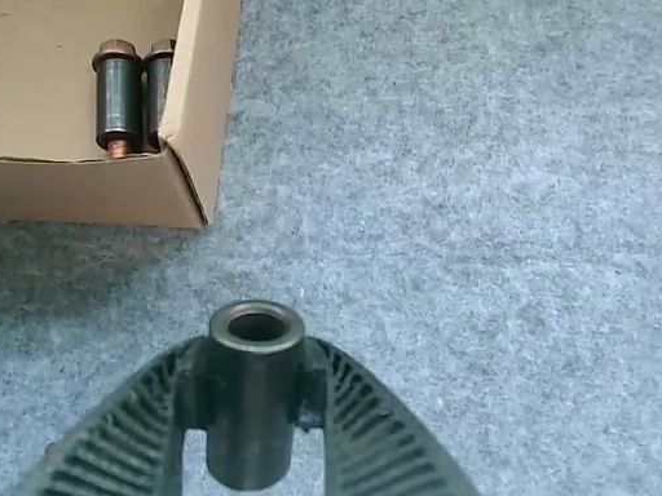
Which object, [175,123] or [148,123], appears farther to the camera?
[148,123]

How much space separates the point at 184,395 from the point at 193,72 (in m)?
0.107

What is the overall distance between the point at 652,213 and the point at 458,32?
10.9 cm

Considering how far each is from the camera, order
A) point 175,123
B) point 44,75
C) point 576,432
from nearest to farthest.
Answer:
point 175,123 → point 576,432 → point 44,75

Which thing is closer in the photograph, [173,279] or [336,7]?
[173,279]

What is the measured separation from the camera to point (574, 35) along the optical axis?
26.2 cm

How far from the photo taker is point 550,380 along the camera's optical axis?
0.686 ft

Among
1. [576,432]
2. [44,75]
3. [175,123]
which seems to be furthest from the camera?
[44,75]

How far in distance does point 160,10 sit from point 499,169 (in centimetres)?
16.4

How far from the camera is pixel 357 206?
23.0cm

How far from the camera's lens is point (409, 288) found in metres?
0.219

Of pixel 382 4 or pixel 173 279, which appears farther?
pixel 382 4

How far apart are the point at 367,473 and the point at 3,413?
166 millimetres

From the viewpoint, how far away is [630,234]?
0.753ft

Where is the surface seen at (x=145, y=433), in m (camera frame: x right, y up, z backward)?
(-0.030, -0.030, -0.094)

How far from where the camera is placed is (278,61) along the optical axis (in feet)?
0.827

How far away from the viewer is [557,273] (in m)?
0.223

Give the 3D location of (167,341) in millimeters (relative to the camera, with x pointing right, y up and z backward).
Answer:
(-59, -34, -210)

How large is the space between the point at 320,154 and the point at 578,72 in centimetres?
11.7

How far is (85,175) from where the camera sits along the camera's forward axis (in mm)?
174

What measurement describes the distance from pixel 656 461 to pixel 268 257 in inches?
5.86

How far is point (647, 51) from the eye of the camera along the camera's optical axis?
26.0 cm

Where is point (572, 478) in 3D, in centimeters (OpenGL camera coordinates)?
(7.9, -7.6, -19.8)
